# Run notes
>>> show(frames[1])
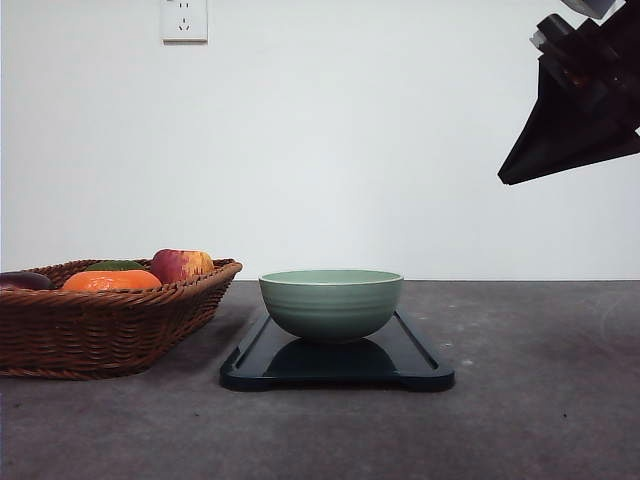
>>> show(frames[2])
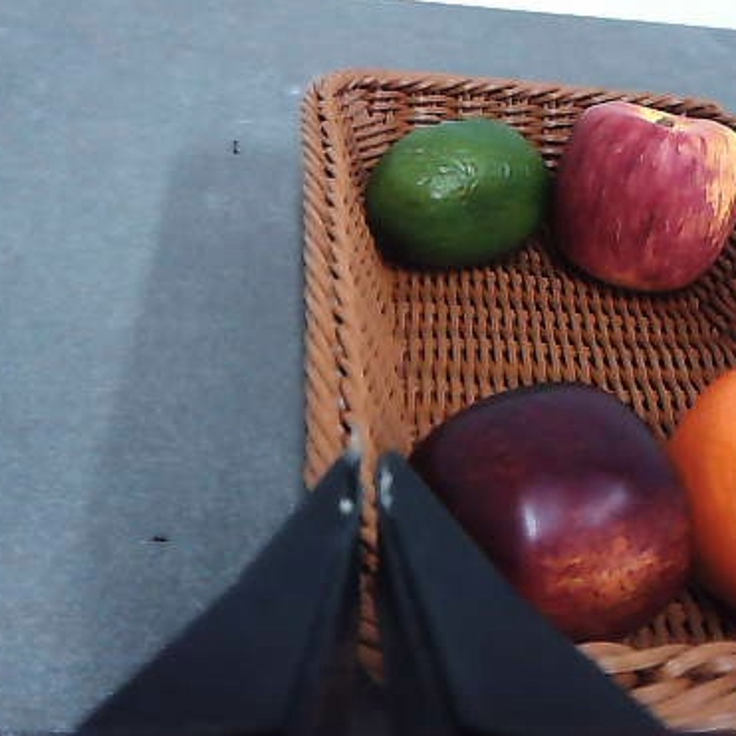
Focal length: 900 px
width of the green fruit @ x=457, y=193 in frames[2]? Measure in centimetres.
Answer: Around 7.4 cm across.
